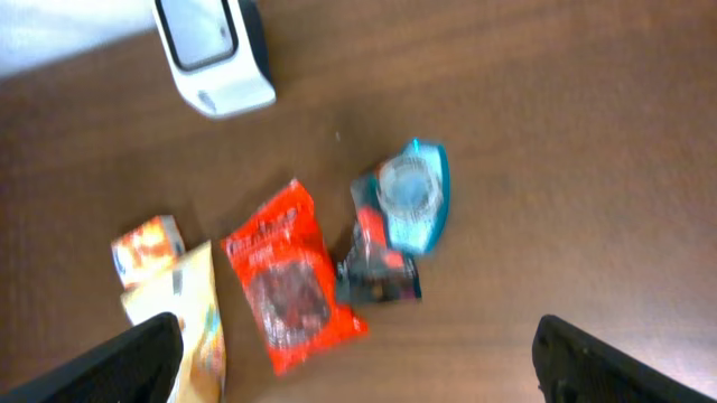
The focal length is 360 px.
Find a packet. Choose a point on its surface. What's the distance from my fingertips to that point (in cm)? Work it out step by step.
Where the fingertips would meet: pixel (354, 333), depth ≈ 9.5 cm
Packet: pixel (275, 250), depth ≈ 34.3 cm
Forward = object depth - fingertip depth = 34.3 - 9.5 = 24.8 cm
Right of the fingertips ≈ -7.5 cm
Down from the fingertips ≈ 1.2 cm
Straight-line distance = √(forward² + right² + down²) = √(24.8² + (-7.5)² + 1.2²) = 25.9 cm
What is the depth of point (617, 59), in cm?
32.0
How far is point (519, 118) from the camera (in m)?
0.34
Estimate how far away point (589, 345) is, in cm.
7.5
